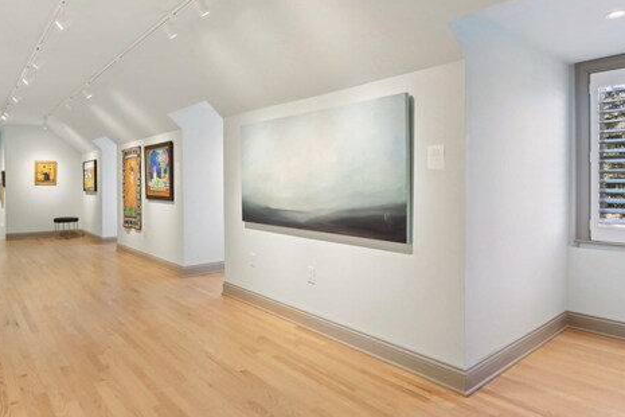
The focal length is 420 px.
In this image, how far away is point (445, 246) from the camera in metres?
2.94

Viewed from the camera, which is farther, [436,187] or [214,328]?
[214,328]

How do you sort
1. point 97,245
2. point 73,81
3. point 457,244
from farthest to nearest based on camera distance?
point 97,245 > point 73,81 > point 457,244

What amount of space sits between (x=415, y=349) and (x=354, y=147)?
1.58 metres

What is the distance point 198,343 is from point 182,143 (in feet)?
11.4

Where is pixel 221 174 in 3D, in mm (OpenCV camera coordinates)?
(-1451, -544, 6567)

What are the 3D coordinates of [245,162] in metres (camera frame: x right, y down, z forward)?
(-0.75, -0.52, 4.63)

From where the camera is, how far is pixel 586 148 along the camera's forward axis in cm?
403

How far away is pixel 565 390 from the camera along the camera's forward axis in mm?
2945

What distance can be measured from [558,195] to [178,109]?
178 inches

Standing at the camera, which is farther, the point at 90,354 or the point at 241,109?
the point at 241,109

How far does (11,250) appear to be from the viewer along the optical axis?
8551 mm

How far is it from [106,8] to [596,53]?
13.7 ft

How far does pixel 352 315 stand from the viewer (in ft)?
11.8

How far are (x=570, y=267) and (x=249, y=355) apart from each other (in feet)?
10.0

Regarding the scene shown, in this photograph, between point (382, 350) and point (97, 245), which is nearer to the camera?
point (382, 350)

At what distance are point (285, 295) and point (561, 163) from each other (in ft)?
9.33

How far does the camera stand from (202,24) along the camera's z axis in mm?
3545

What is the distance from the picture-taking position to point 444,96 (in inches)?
113

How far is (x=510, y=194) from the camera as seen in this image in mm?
3280

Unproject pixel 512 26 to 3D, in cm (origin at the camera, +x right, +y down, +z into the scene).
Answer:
(143, -131, 308)

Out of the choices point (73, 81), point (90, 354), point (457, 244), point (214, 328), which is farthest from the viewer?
point (73, 81)

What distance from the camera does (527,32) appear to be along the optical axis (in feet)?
10.6
